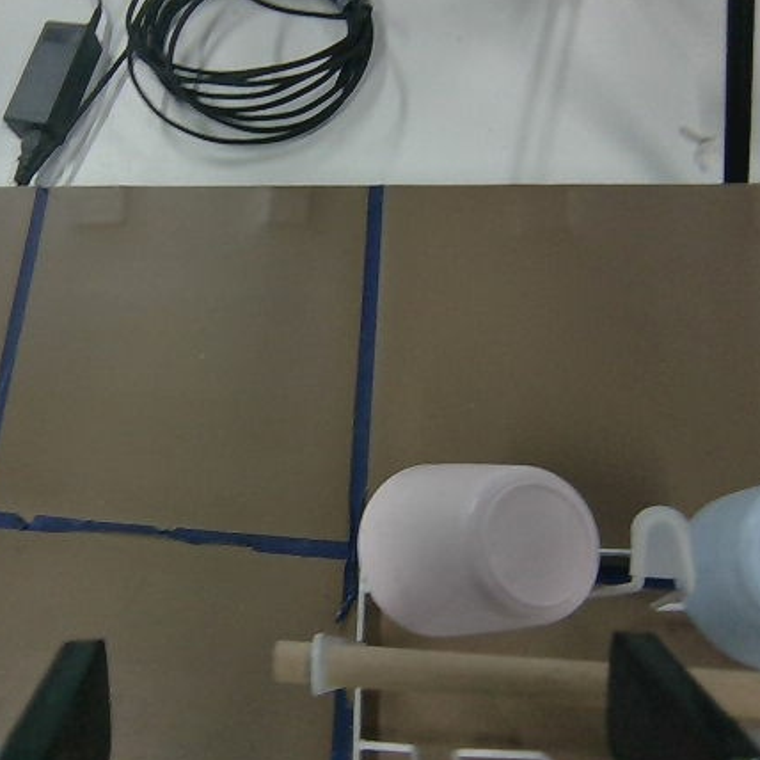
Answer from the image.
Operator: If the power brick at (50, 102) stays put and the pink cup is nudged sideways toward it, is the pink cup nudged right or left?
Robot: left
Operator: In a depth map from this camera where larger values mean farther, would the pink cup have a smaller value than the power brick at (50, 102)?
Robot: yes
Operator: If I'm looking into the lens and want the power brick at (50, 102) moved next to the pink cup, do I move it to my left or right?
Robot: left
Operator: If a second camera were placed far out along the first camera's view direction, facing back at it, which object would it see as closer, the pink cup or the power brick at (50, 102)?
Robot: the power brick
